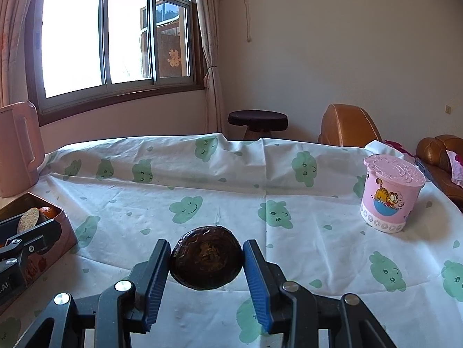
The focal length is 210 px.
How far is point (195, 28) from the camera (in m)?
1.856
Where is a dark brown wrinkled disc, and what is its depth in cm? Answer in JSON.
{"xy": [206, 258], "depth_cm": 11.2}
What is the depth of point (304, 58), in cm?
178.0
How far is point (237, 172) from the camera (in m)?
0.342
